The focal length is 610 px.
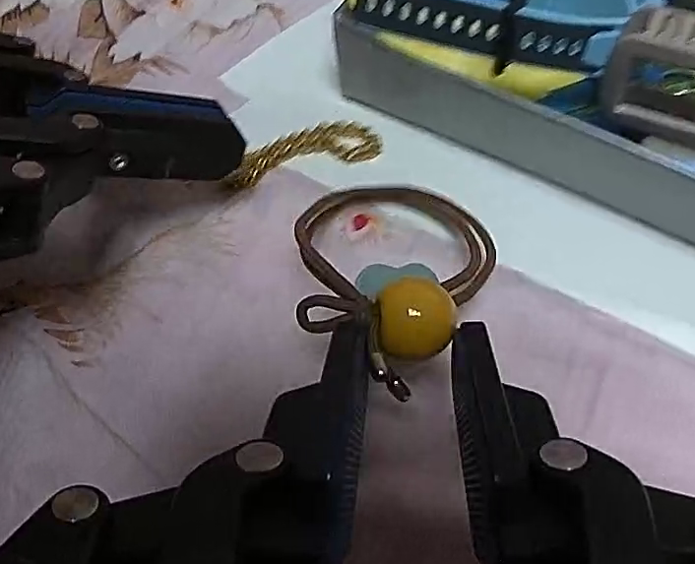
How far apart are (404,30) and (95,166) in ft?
0.345

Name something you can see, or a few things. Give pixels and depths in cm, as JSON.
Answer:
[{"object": "yellow bead", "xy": [413, 314], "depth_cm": 12.7}]

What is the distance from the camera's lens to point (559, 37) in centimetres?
17.2

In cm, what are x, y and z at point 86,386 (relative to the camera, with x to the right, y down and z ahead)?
(-6.9, 2.9, 15.0)

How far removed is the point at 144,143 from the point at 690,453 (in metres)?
0.162

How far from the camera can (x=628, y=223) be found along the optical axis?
172 millimetres

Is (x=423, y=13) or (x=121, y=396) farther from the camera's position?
(x=423, y=13)

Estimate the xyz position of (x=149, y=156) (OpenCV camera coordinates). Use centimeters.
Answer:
(-5.5, -3.3, 15.7)

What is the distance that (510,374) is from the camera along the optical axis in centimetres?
14.8

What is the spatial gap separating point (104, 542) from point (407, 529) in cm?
7.4

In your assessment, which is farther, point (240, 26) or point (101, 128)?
point (240, 26)

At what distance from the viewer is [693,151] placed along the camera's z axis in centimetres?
16.5

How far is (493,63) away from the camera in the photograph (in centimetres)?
17.9

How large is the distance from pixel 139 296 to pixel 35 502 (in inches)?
2.61

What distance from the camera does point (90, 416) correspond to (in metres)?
0.145

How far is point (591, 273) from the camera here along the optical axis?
16.3cm

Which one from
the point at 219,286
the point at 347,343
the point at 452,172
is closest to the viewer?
the point at 347,343

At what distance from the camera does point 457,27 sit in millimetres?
176
